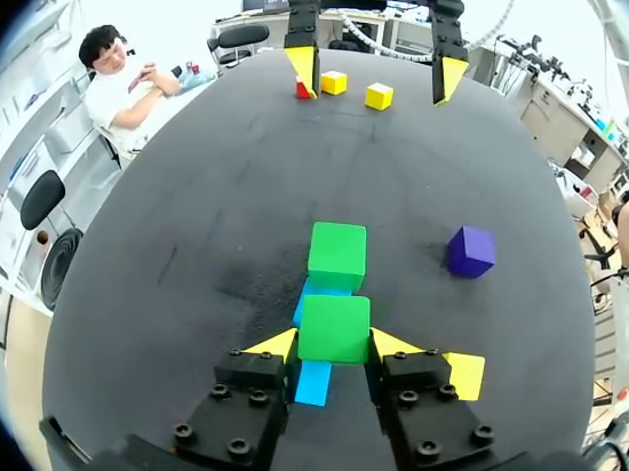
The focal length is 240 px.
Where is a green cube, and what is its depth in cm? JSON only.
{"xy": [335, 321], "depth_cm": 10.4}
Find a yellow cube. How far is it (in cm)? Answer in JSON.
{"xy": [379, 97], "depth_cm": 30.1}
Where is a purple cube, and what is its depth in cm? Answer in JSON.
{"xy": [470, 253], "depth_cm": 16.6}
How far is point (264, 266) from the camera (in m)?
0.189
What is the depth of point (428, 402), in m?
0.055
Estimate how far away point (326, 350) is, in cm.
9.8
